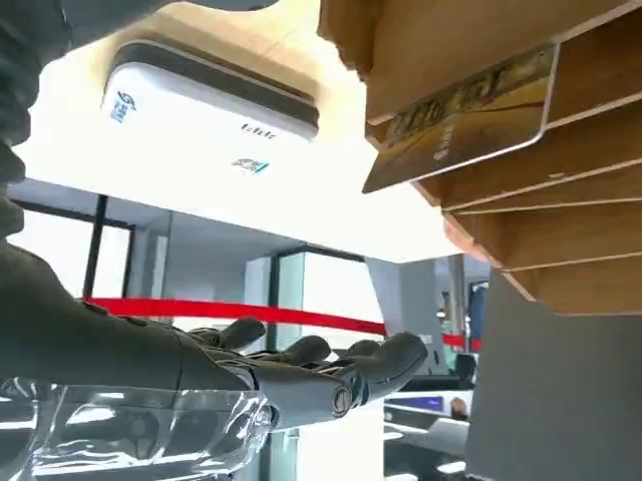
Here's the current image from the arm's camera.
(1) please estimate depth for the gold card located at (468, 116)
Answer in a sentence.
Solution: I'd estimate 121 mm.
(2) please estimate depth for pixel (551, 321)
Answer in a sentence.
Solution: I'd estimate 289 mm.
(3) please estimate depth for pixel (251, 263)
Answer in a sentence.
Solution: I'd estimate 4477 mm.
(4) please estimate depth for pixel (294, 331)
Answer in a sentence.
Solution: I'd estimate 3686 mm.
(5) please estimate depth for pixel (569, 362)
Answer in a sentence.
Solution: I'd estimate 271 mm.
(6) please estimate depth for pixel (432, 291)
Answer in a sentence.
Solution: I'd estimate 1624 mm.
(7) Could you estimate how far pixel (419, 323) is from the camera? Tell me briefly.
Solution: Roughly 1547 mm.
